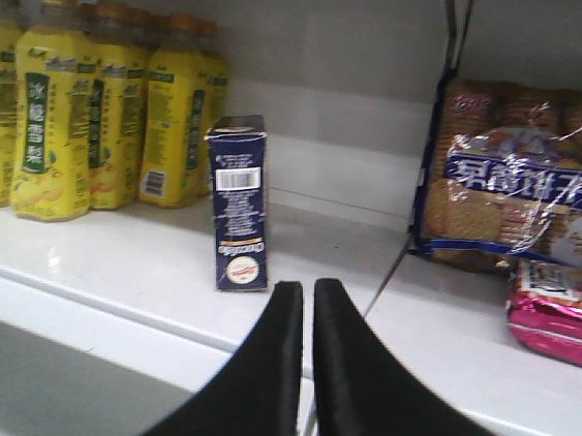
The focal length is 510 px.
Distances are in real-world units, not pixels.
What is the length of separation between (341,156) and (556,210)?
0.26 meters

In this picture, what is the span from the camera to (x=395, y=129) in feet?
1.99

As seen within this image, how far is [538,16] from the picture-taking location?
1.760 feet

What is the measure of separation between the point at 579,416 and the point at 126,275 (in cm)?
32.0

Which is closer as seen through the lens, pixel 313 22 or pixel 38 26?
pixel 38 26

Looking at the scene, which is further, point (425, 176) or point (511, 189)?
point (425, 176)

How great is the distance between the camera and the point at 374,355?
8.5 cm

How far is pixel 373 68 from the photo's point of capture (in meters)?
0.60

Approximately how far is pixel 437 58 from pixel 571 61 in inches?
5.43

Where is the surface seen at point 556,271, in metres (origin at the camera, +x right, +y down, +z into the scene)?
(0.209, 0.042, 0.402)

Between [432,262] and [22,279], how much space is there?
36.6cm

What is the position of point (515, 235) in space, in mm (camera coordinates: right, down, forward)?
(211, 16, 478)

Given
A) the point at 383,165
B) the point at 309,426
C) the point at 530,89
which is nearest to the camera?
the point at 309,426

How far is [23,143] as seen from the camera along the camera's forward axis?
0.49 meters

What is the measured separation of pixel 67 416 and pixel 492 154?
2.042 feet

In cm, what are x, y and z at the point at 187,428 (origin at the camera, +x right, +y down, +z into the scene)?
(-1.2, 2.6, 6.4)

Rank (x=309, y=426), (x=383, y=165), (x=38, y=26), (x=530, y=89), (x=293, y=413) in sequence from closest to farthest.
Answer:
(x=293, y=413) → (x=309, y=426) → (x=38, y=26) → (x=530, y=89) → (x=383, y=165)

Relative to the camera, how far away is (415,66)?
0.59 metres

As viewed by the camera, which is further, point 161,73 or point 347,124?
point 347,124

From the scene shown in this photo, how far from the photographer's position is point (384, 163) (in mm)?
620

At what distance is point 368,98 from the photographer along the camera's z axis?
61.3 centimetres

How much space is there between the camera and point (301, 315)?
0.322ft

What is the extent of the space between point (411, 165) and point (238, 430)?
0.57 m
